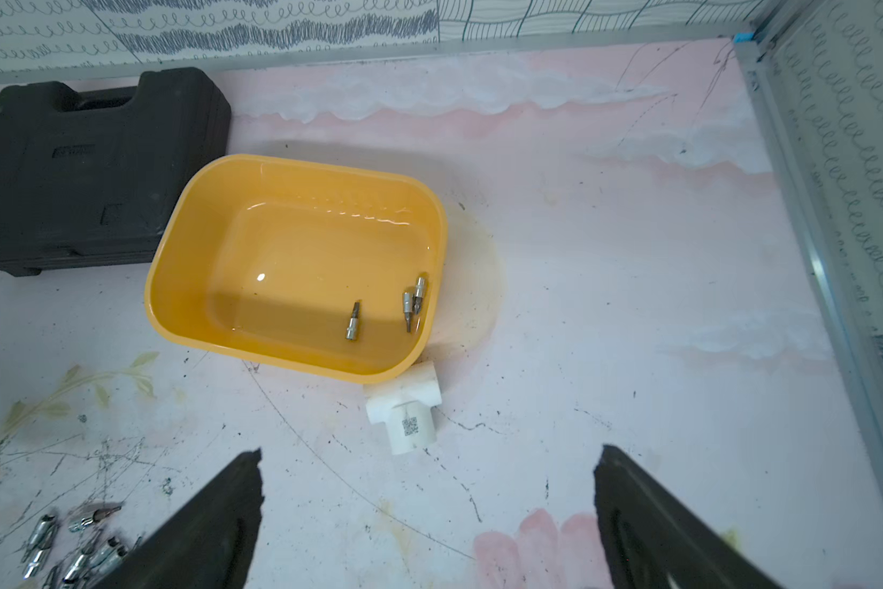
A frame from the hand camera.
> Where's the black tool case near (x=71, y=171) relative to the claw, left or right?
Left
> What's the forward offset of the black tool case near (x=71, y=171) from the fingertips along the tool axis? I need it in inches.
11.0 inches
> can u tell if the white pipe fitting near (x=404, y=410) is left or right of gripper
Left
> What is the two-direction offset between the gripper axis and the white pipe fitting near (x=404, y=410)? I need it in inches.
Left: 0.7 inches and down: 5.3 inches
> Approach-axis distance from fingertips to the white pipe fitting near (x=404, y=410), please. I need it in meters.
0.140 meters
